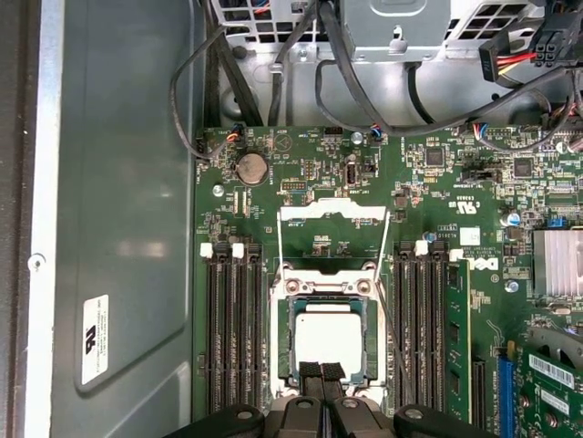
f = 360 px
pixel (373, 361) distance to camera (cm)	23.5
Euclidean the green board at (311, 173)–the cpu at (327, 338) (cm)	10.8
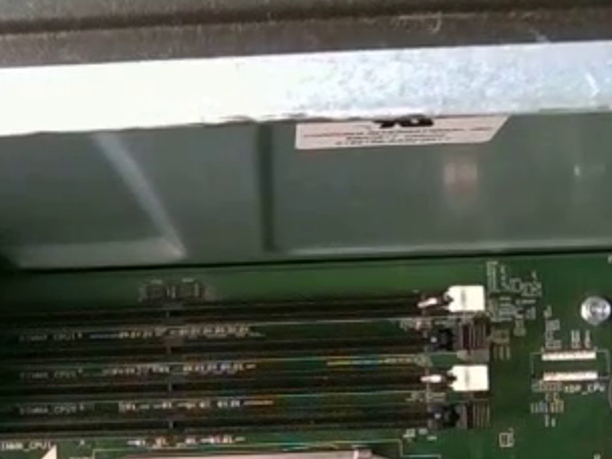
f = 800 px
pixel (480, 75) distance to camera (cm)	8.1
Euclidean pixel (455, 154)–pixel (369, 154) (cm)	1.4
